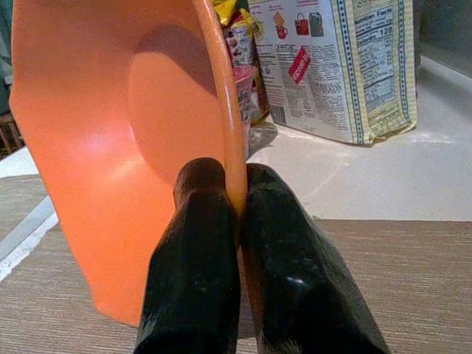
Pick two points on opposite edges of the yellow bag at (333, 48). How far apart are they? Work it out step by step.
Real span ~ 15.1 cm
Edges: (256, 48), (416, 48)
Apparent span = 416 - 256 = 160 px
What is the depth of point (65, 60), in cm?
21.9
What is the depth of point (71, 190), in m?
0.235
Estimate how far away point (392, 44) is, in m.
0.302
